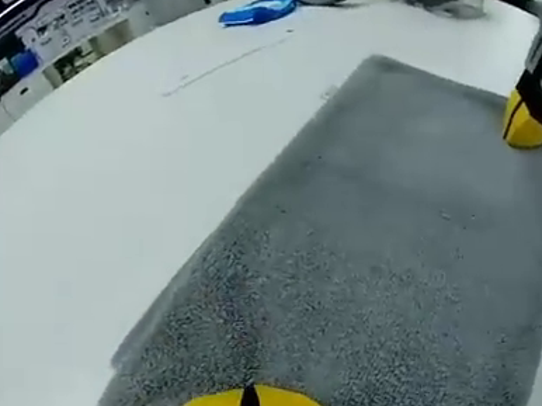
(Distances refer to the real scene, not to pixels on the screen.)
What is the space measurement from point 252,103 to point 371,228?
18.6cm

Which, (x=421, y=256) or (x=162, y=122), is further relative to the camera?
(x=162, y=122)

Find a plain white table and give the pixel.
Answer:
[104, 193]

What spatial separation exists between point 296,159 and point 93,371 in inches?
7.22

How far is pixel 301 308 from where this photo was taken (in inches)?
5.08

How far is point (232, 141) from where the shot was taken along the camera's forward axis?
243 millimetres

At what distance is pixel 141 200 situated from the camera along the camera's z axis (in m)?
0.217

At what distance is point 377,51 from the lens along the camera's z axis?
34.2 cm

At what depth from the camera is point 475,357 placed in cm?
9.5

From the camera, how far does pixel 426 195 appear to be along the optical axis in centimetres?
15.8

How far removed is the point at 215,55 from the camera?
1.366 ft

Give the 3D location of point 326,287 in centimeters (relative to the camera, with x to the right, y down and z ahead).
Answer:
(2.6, 3.9, 13.4)

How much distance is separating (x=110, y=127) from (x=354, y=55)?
316 mm

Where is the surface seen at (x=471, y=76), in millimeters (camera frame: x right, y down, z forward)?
(242, -167, 281)

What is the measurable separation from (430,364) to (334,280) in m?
0.061

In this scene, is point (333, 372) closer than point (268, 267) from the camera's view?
Yes

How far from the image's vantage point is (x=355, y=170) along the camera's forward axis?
0.179 m

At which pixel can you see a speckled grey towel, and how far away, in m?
(385, 249), 0.141 m

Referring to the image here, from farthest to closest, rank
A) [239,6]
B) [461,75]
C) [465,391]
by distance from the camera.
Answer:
[239,6] → [461,75] → [465,391]
